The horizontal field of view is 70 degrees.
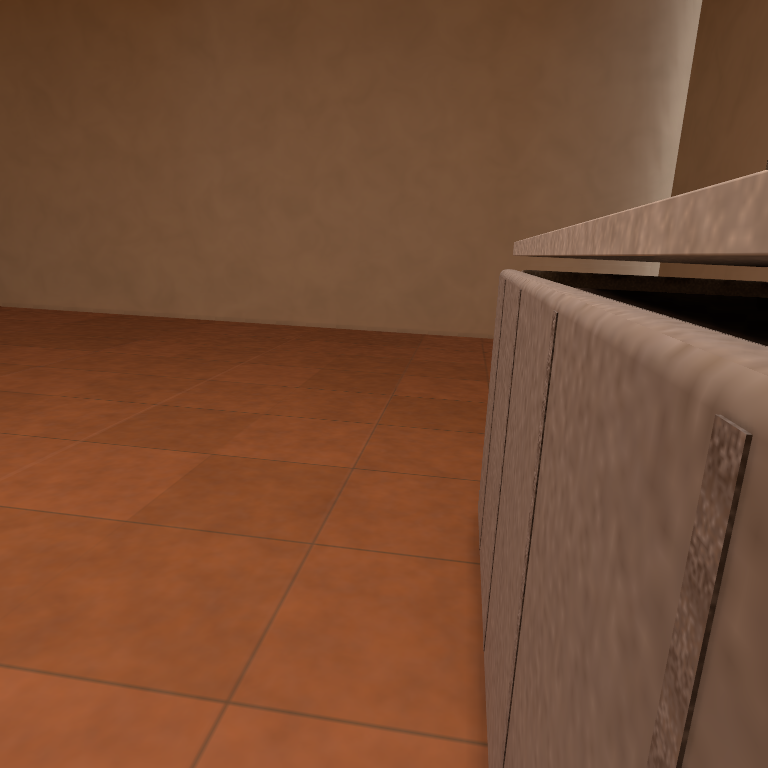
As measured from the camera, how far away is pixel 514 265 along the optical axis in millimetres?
5660

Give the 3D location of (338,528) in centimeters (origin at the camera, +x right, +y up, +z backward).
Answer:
(-14.4, -45.6, -172.4)

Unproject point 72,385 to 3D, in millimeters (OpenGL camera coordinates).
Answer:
(-1850, -9, -3245)

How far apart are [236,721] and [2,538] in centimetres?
102.3

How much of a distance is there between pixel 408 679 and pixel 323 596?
13.20 inches

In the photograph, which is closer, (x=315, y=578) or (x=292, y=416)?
(x=315, y=578)

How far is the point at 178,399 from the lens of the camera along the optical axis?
3.058 m

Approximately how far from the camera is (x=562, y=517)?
47.7cm

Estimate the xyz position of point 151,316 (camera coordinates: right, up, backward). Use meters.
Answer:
(-2.711, 0.787, -6.370)

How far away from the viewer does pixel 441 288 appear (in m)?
5.822

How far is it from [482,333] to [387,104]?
251.5cm

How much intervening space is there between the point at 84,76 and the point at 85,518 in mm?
6031

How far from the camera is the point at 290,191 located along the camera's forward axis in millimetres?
5825

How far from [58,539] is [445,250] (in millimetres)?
4806

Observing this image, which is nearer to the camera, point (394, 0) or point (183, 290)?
point (394, 0)

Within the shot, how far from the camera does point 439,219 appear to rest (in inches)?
223.08

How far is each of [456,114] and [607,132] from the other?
1463 millimetres

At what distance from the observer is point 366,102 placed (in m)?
5.514

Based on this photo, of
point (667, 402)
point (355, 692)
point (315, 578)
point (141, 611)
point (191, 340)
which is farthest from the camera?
point (191, 340)

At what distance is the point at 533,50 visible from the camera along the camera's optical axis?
5193mm

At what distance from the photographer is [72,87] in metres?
5.916

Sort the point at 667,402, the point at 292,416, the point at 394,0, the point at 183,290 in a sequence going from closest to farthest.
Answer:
1. the point at 667,402
2. the point at 292,416
3. the point at 394,0
4. the point at 183,290

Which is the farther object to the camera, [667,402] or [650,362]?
[650,362]
